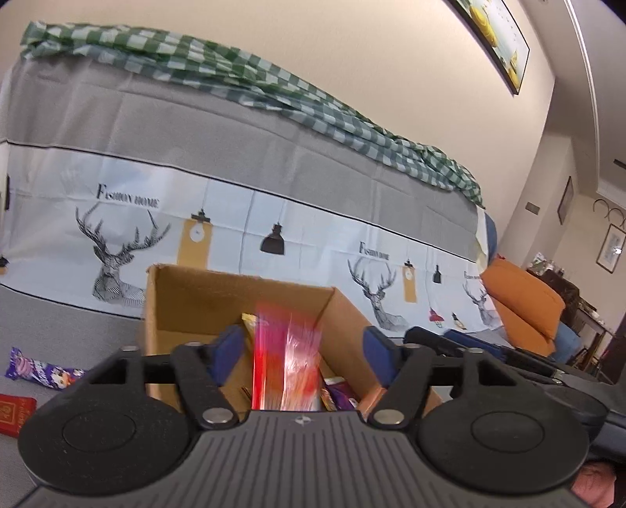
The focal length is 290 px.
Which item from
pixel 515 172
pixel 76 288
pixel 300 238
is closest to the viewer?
pixel 76 288

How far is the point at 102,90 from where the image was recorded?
0.37m

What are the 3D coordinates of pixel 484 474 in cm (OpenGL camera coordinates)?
(3.3, -3.9, -3.5)

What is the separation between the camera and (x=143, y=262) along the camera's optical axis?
475mm

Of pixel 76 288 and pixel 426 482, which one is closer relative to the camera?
pixel 426 482

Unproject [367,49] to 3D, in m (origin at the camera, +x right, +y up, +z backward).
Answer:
(0.198, 0.668, -0.718)

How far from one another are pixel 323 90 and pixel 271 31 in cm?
23.3

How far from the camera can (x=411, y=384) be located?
7.5 centimetres

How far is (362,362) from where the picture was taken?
0.39m

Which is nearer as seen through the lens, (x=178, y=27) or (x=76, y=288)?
(x=76, y=288)

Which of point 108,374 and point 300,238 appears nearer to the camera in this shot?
point 108,374

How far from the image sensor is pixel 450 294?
0.96 metres

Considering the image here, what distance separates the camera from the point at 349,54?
0.71 m

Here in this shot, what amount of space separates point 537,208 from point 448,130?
222.0cm

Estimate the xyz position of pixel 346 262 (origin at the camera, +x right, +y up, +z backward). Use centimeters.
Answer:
(10.4, -0.1, -72.0)

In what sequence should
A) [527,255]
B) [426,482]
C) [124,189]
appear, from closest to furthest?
1. [426,482]
2. [124,189]
3. [527,255]

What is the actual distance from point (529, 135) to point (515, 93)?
1.380ft

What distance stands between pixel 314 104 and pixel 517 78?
1.41 meters

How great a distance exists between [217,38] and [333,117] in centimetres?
37.0

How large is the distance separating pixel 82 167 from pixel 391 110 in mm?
908

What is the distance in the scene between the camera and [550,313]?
95.8cm

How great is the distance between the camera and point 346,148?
0.69 metres

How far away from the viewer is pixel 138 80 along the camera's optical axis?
1.305ft
